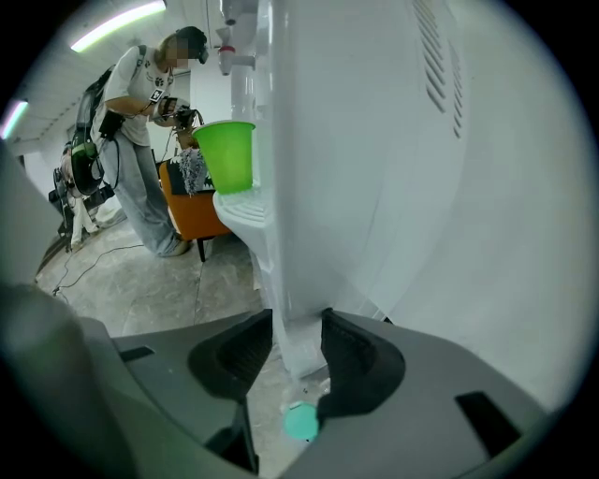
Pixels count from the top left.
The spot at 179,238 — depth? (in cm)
82 cm
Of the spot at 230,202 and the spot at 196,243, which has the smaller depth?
the spot at 230,202
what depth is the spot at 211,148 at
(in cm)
12 cm
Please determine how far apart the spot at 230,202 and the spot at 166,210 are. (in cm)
106 cm
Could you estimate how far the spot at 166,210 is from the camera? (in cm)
77 cm
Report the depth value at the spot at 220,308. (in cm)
50 cm
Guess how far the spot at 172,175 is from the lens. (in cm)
45 cm
